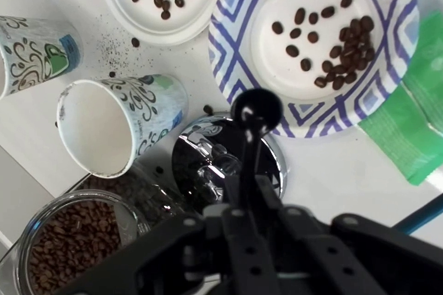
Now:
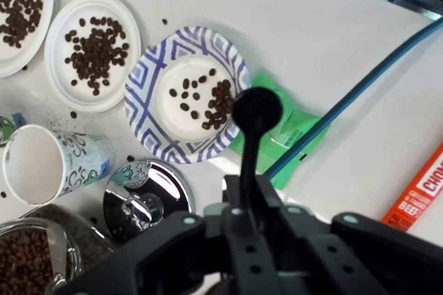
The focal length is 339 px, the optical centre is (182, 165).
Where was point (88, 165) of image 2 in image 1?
[159, 126]
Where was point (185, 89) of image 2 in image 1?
[297, 24]
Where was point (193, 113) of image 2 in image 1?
[304, 61]
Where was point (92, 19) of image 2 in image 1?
out of view
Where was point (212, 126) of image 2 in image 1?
[329, 84]
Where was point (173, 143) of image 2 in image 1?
hidden
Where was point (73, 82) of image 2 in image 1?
out of view
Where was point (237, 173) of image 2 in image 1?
[353, 150]
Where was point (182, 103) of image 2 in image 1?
[289, 45]
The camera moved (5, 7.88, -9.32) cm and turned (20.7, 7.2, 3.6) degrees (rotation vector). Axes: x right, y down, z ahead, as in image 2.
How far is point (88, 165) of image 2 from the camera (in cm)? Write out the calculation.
Same point in image 1: (159, 126)
Lens distortion: small
Corrected for the turn = (159, 126) rotated by (-20.7, -7.2, -3.6) degrees = (115, 254)
Disparity in y = 254 − 165 = 89 px
Pixels from centre = 254 − 165 = 89 px
Depth = (focal length × move down − pixels from centre × move ahead) ÷ disparity = (339 × 7.88 − 89 × (-9.32)) ÷ 89 = (2671.32 − (-829.48)) ÷ 89 = 3500.8 ÷ 89 = 39.3 cm
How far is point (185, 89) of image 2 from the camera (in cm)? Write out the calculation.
Same point in image 1: (297, 24)
Lens distortion: small
Corrected for the turn = (297, 24) rotated by (-20.7, -7.2, -3.6) degrees = (240, 151)
Disparity in y = 151 − 89 = 62 px
Pixels from centre = 151 − 165 = -14 px
Depth = (focal length × move down − pixels from centre × move ahead) ÷ disparity = (339 × 7.88 − (-14) × (-9.32)) ÷ 62 = (2671.32 − 130.48) ÷ 62 = 2540.84 ÷ 62 = 41.0 cm
